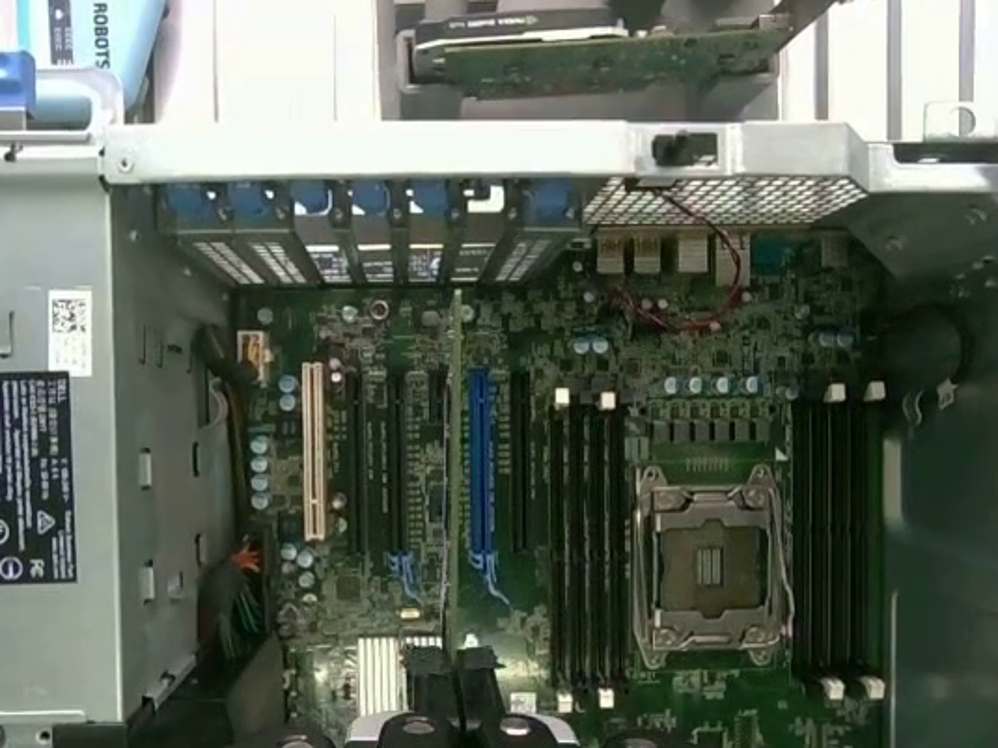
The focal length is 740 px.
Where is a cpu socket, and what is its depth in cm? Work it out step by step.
Position in the image: (709, 562)
Opposite edges: (711, 485), (711, 650)
Apparent span = 650 − 485 = 165 px
Actual span ≈ 8.3 cm
Depth = focal length × actual span / apparent span = 740 × 8.3 / 165 = 37.2 cm
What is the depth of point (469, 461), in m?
0.368
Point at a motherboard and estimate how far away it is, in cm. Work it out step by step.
Position in the image: (597, 470)
Opposite edges: (253, 521), (876, 518)
Apparent span = √((876 − 253)² + (521 − 518)²) = 623 px
Actual span ≈ 31.6 cm
Depth = focal length × actual span / apparent span = 740 × 31.6 / 623 = 37.5 cm
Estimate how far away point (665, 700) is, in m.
0.373
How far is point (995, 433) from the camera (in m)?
0.301
